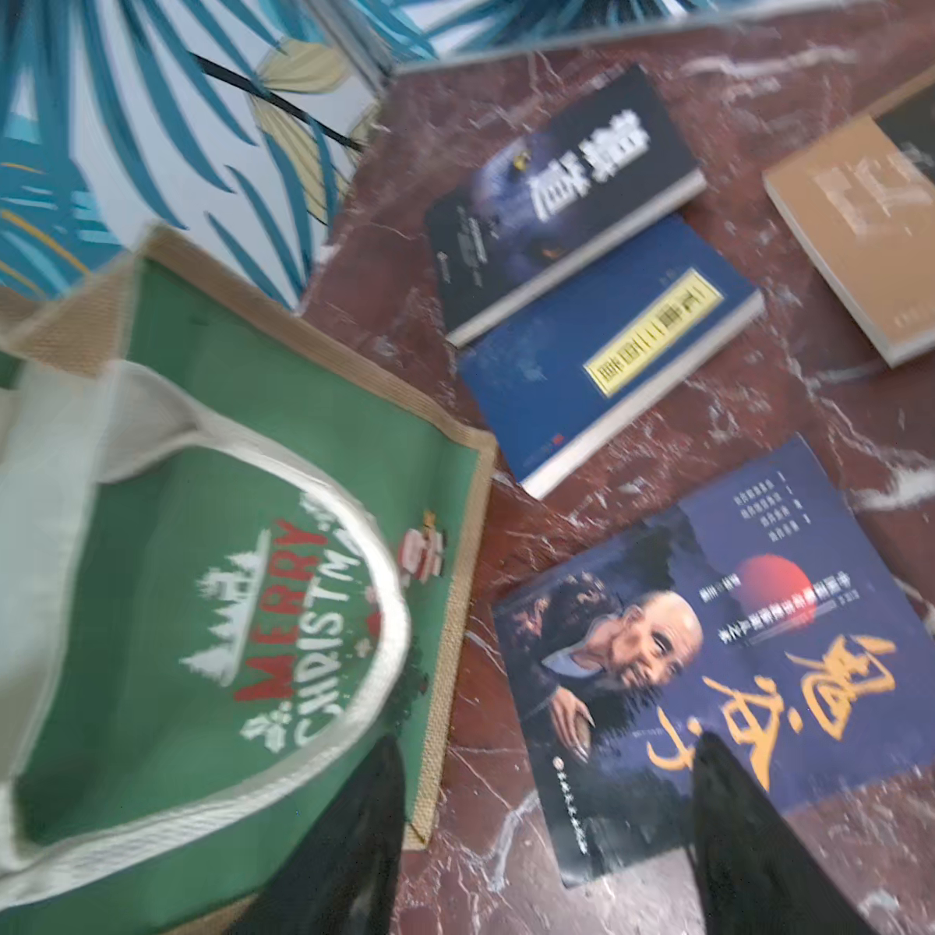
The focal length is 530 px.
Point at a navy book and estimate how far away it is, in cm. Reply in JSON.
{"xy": [736, 621], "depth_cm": 27.5}
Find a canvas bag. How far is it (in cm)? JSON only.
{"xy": [133, 498], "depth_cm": 18.8}
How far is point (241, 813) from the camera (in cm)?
19.4
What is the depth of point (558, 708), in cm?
30.2
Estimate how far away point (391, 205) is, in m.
0.517
